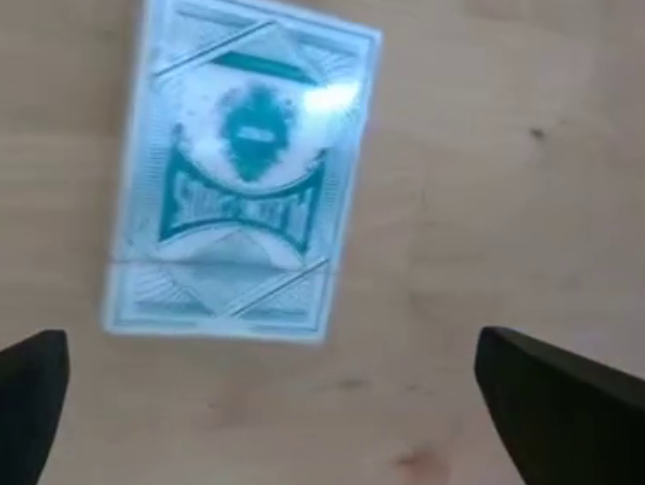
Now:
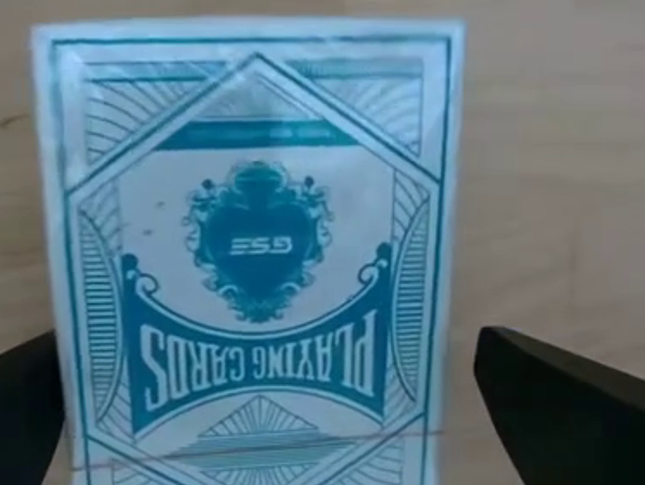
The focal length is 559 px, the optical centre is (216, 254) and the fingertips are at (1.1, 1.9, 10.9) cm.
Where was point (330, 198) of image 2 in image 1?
[297, 114]
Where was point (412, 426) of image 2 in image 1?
[320, 268]
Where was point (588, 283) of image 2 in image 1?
[427, 209]
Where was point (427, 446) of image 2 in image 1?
[328, 281]
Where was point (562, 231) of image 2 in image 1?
[416, 173]
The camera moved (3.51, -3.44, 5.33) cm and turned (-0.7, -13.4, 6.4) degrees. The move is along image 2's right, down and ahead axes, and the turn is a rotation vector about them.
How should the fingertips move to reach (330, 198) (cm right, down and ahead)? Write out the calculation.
In image 1: (297, 114)
Lens distortion: small
With the camera's turn undone = (297, 114) rotated by (0.7, 13.4, -6.4) degrees = (420, 82)
Parallax in y = 82 - 198 = -116 px
Pixels from centre = 82 - 254 = -172 px
Depth = (focal length × move down - pixels from centre × move ahead) / parallax = (559 × (-3.44) - (-172) × 5.33) / (-116) = (-1922.96 - (-916.76)) / (-116) = -1006.2 / (-116) = 8.7 cm
Right of the camera = (x - centre x) × depth / focal length = (330 - 216) × 8.7 / 559 = 1.8 cm
Down from the camera = (y - centre y) × depth / focal length = (198 - 254) × 8.7 / 559 = -0.9 cm
Offset = (right, down, depth) - fingertips = (1.8, -0.9, 8.7) - (1.1, 1.9, 10.9) = (0.7, -2.8, -2.2) cm
Between the fingers? no
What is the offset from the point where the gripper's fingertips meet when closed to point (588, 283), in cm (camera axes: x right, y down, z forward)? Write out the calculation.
In image 1: (427, 209)
Lens distortion: small
With the camera's turn undone = (427, 209) rotated by (0.7, 13.4, -6.4) degrees = (586, 162)
Parallax in y = 162 - 283 = -121 px
Pixels from centre = 162 - 254 = -92 px
Depth = (focal length × move down - pixels from centre × move ahead) / parallax = (559 × (-3.44) - (-92) × 5.33) / (-121) = (-1922.96 - (-490.36)) / (-121) = -1432.6 / (-121) = 11.8 cm
Right of the camera = (x - centre x) × depth / focal length = (588 - 216) × 11.8 / 559 = 7.9 cm
Down from the camera = (y - centre y) × depth / focal length = (283 - 254) × 11.8 / 559 = 0.6 cm
Offset = (right, down, depth) - fingertips = (7.9, 0.6, 11.8) - (1.1, 1.9, 10.9) = (6.8, -1.3, 0.9) cm
Between the fingers? no
